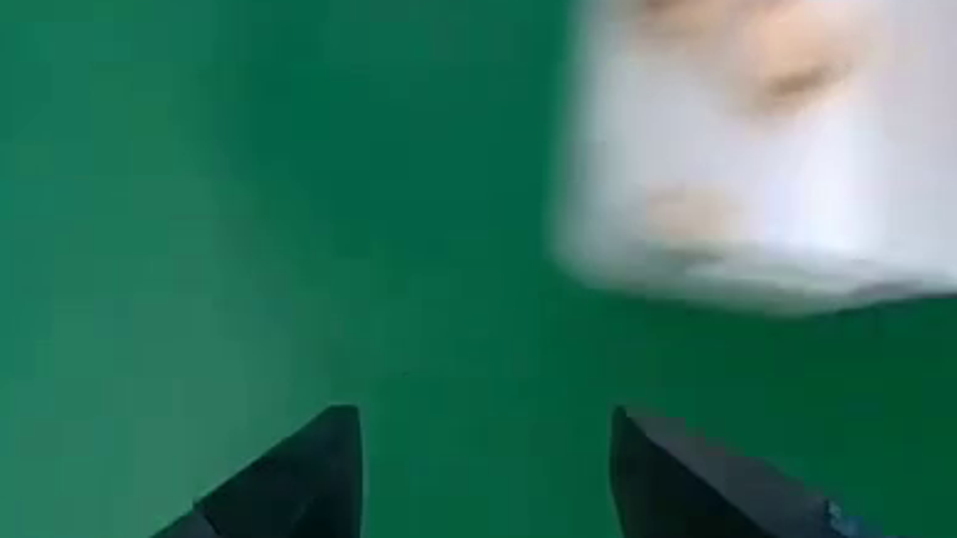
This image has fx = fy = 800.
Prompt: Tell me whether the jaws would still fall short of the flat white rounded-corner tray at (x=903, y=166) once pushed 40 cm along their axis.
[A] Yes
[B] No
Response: [B] No

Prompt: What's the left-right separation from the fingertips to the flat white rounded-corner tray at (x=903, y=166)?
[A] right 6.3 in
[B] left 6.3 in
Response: [A] right 6.3 in

